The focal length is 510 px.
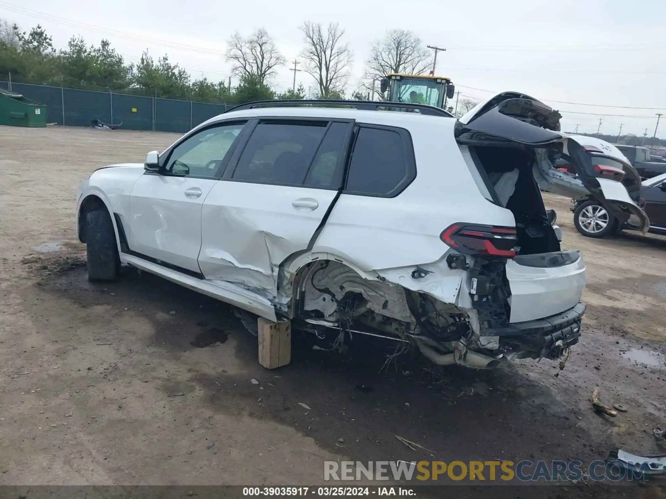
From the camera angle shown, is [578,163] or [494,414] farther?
[494,414]

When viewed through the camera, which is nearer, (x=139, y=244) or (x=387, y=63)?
(x=139, y=244)

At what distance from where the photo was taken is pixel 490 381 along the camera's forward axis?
4133mm

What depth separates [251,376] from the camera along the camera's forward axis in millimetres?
3900

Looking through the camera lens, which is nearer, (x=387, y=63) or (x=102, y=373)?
(x=102, y=373)

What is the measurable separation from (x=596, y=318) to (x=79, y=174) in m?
11.7

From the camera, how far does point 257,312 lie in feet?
13.1

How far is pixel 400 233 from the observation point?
3160 mm

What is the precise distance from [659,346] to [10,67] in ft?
133

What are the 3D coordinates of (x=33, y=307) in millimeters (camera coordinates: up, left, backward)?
(-541, 2773, -4750)

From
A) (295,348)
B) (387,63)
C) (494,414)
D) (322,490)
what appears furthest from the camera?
(387,63)

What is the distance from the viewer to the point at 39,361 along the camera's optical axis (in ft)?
12.5

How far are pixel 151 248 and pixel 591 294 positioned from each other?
5405 millimetres

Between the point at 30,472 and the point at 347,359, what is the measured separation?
92.9 inches

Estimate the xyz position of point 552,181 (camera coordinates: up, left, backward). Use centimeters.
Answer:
(45, -143, -335)

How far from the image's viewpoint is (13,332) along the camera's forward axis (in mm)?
4234

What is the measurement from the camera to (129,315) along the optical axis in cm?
479

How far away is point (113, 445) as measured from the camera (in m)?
2.99

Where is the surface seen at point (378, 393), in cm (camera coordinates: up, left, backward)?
(-107, -33, -379)

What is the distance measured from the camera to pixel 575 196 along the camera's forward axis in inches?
130

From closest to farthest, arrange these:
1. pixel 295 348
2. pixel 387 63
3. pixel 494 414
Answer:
1. pixel 494 414
2. pixel 295 348
3. pixel 387 63

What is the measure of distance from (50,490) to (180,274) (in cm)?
222

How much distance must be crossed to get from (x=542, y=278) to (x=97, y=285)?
173 inches
